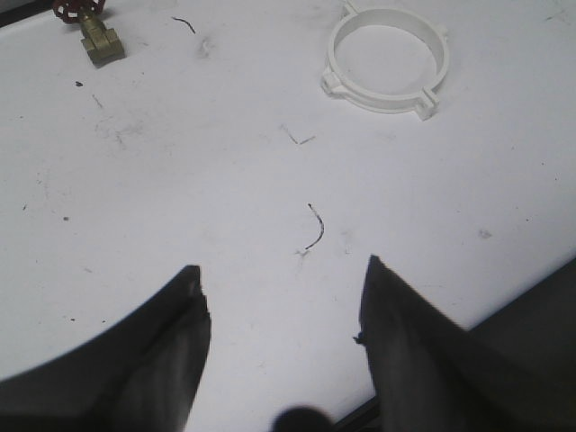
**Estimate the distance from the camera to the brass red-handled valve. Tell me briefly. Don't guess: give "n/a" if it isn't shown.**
About 0.432 m.

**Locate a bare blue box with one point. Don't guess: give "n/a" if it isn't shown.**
n/a

